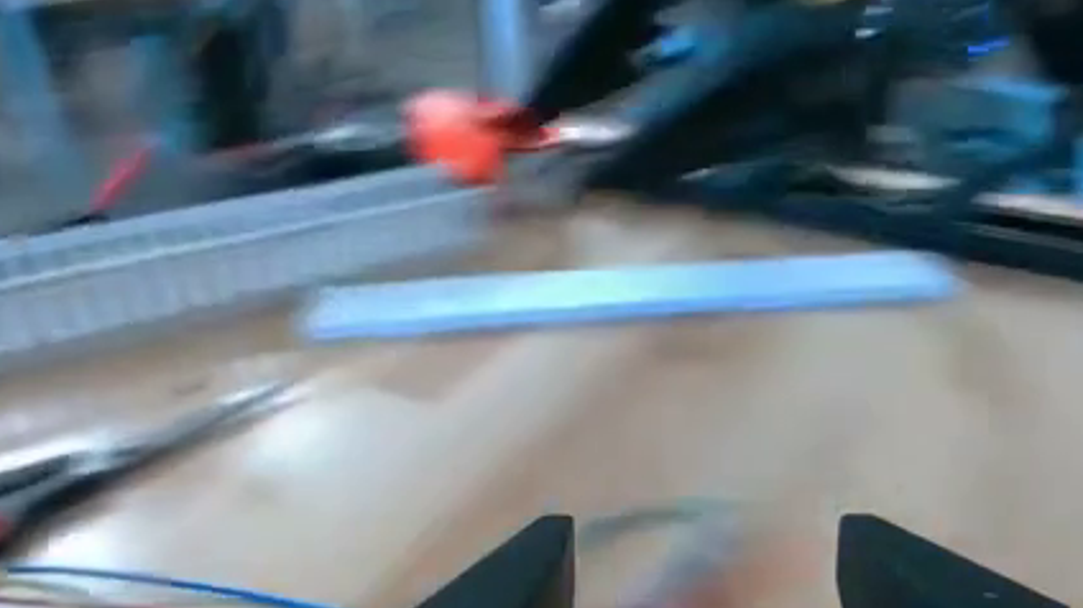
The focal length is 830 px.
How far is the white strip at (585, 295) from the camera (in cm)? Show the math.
Actual size: about 41.2 cm
Edge pixels: (301, 315), (951, 271)
Size in the image = sqrt((951 - 301)^2 + (315 - 271)^2) = 651 px
Depth = focal length * actual size / size in the image = 830 * 41.2 / 651 = 52.5 cm
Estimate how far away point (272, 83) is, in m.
3.857
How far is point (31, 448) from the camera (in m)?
0.363
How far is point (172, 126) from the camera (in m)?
3.570
